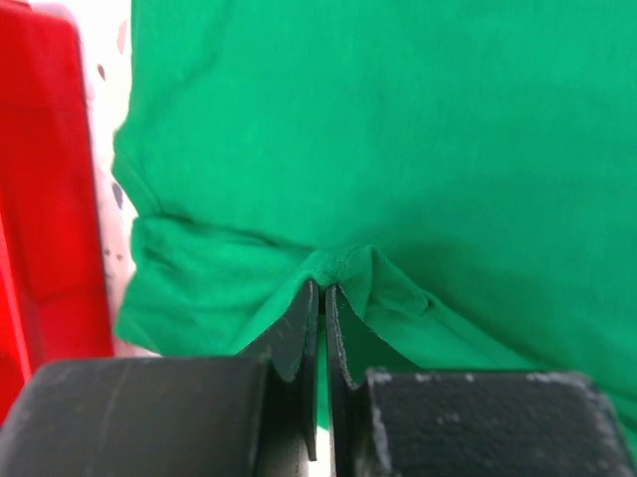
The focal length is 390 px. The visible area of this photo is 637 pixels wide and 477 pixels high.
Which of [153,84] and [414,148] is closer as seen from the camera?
[414,148]

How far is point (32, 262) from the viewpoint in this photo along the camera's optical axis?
0.28 metres

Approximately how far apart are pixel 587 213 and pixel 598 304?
3.9cm

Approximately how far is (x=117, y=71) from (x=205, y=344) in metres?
0.20

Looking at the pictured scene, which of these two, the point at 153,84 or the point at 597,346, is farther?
the point at 153,84

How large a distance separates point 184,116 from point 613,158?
0.745 ft

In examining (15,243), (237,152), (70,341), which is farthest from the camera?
(70,341)

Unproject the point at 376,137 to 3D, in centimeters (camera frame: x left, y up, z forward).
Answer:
(-2.4, 5.2, 19.1)

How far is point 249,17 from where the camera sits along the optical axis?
205 mm

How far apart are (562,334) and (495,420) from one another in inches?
6.70

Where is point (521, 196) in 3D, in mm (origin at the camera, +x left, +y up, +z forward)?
(-83, 21, 167)

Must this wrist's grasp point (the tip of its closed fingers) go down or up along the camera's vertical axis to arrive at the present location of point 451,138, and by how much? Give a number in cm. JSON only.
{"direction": "up", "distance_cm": 6.5}

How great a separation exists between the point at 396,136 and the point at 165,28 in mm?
154

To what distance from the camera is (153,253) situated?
0.29 metres

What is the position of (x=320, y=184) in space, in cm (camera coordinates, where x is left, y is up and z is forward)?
(0.3, 3.3, 21.3)

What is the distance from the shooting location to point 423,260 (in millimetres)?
195

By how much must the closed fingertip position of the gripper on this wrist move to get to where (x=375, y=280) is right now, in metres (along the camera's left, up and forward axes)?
(-0.025, 0.000, 0.042)

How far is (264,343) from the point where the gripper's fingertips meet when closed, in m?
0.06

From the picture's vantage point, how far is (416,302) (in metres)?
0.19

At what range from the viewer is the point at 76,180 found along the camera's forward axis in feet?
1.00

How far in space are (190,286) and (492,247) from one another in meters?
0.20

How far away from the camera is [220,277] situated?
259 millimetres

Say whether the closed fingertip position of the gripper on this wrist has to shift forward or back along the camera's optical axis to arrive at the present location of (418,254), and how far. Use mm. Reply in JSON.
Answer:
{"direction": "forward", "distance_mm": 46}

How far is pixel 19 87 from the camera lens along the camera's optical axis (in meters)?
0.25

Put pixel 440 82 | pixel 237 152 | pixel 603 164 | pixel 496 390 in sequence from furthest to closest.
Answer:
pixel 237 152, pixel 440 82, pixel 603 164, pixel 496 390

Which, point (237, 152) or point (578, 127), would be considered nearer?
point (578, 127)

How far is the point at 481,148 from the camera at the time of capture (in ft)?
0.56
